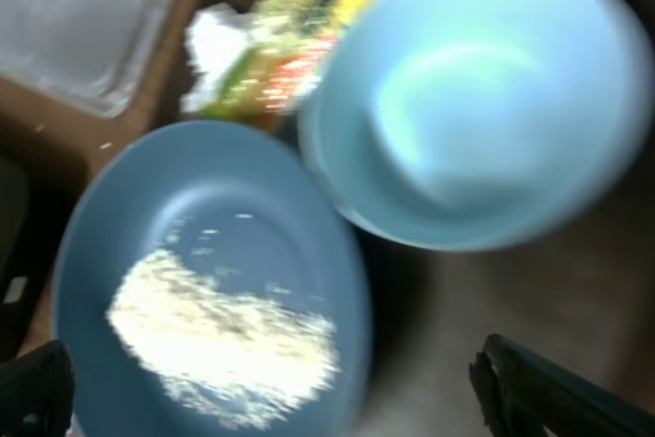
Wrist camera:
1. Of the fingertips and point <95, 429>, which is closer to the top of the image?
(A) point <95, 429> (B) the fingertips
B
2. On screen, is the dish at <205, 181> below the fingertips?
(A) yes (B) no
B
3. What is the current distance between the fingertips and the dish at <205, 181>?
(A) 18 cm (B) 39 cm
A
